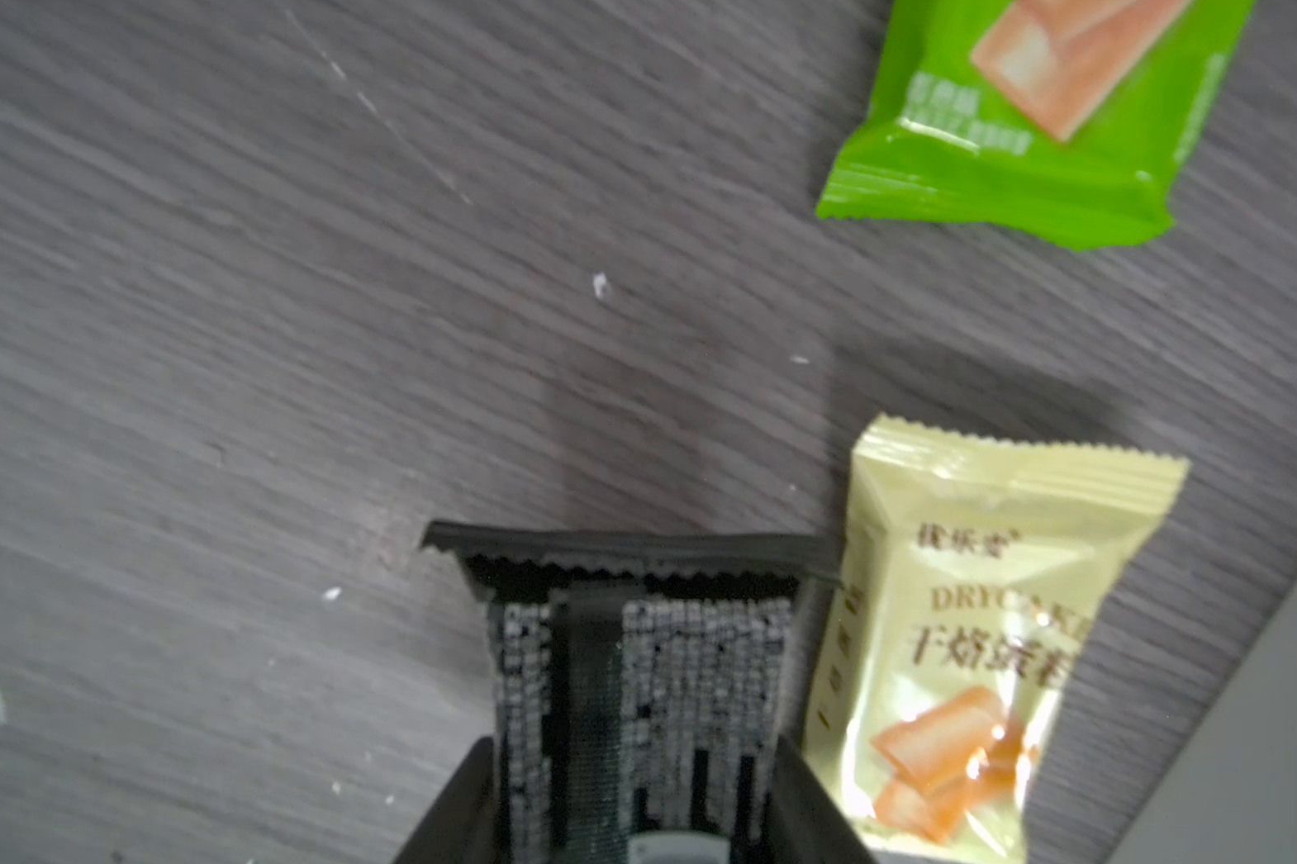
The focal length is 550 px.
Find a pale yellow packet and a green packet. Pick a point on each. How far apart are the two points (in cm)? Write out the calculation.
Pale yellow packet: at (995, 534), depth ≈ 9.2 cm
Green packet: at (1045, 91), depth ≈ 7.7 cm
Offset in the image plane ≈ 6.0 cm
Depth offset = 9.2 - 7.7 = 1.5 cm
Total distance = √(offset in the image plane² + depth offset²) = √(6.0² + 1.5²) = 6.2 cm
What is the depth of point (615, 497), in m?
0.10
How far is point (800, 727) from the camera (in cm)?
11.7
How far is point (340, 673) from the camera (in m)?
0.11
